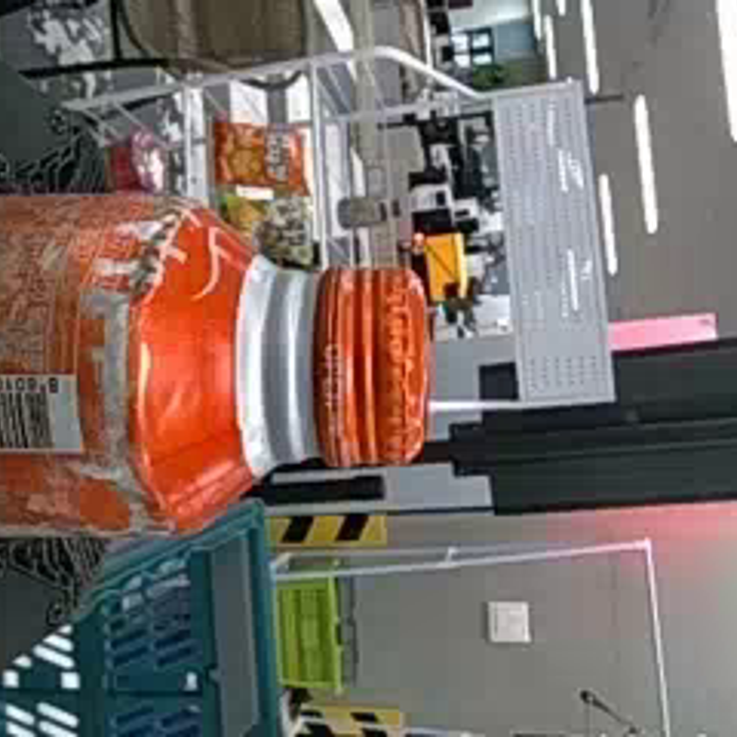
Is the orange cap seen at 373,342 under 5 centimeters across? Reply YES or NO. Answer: YES.
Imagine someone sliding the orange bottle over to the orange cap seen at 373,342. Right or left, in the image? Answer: right
